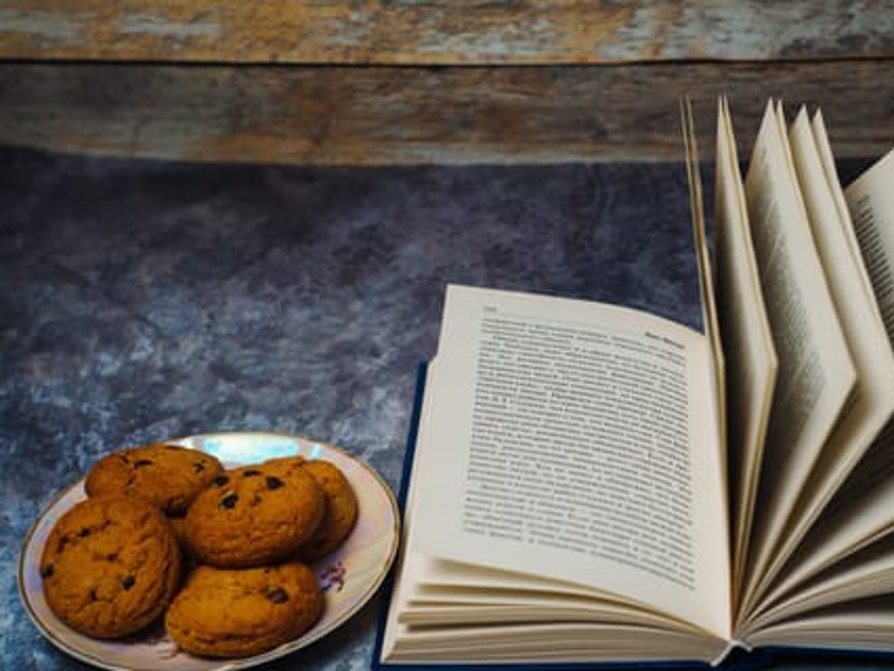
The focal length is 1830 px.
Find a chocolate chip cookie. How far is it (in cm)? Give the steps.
Pixel: (244, 609)
Edge pixels: (164, 623), (322, 596)
Apparent size = √((322 − 164)² + (623 − 596)²) = 160 px
Actual size ≈ 6.0 cm
Distance = focal length × actual size ÷ apparent size = 1830 × 6.0 ÷ 160 = 68.6 cm
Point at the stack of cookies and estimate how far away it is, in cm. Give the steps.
Pixel: (196, 550)
Edge pixels: (40, 567), (351, 529)
Apparent size = √((351 − 40)² + (567 − 529)²) = 313 px
Actual size ≈ 11.9 cm
Distance = focal length × actual size ÷ apparent size = 1830 × 11.9 ÷ 313 = 69.6 cm
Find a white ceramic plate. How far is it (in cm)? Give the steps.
Pixel: (330, 571)
Edge pixels: (36, 621), (397, 512)
Apparent size = √((397 − 36)² + (621 − 512)²) = 377 px
Actual size ≈ 15.0 cm
Distance = focal length × actual size ÷ apparent size = 1830 × 15.0 ÷ 377 = 72.8 cm
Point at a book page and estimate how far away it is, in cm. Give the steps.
Pixel: (792, 334)
Edge pixels: (750, 594), (771, 103)
Apparent size = √((771 − 750)² + (594 − 103)²) = 491 px
Actual size ≈ 18.3 cm
Distance = focal length × actual size ÷ apparent size = 1830 × 18.3 ÷ 491 = 68.2 cm
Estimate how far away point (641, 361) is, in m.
0.78
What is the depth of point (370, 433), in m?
0.85
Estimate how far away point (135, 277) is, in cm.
95.3
